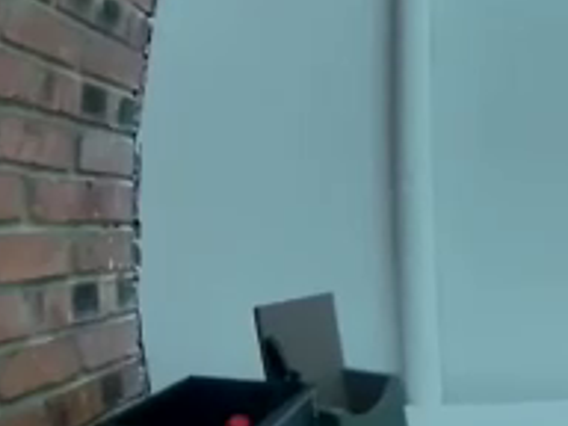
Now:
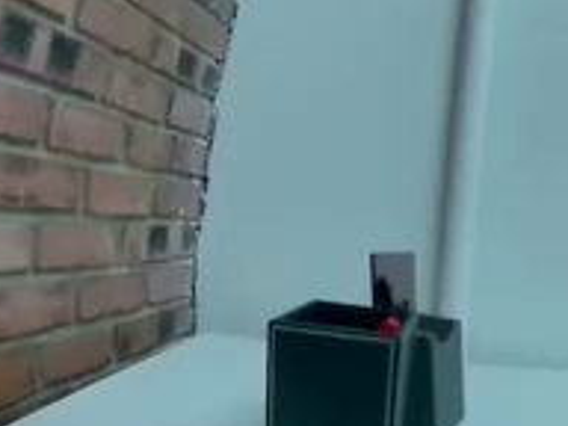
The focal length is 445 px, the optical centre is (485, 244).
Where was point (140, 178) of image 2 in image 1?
[51, 235]
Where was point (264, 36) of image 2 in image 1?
[181, 58]
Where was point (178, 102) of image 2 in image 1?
[89, 143]
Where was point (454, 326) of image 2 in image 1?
[392, 380]
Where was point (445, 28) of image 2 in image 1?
[373, 16]
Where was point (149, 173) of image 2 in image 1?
[62, 227]
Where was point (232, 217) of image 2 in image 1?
[168, 262]
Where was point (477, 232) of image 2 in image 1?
[436, 248]
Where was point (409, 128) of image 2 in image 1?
[344, 137]
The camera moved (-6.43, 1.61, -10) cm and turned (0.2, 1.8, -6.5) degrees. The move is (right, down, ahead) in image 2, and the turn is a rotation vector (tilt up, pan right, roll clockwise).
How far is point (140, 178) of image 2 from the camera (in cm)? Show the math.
Same point in image 1: (51, 235)
Lens distortion: too large to triangulate
Depth by eye ≈ 46.1 cm
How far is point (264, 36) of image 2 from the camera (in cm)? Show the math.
Same point in image 1: (181, 58)
Lens distortion: too large to triangulate
Depth by eye ≈ 60.4 cm
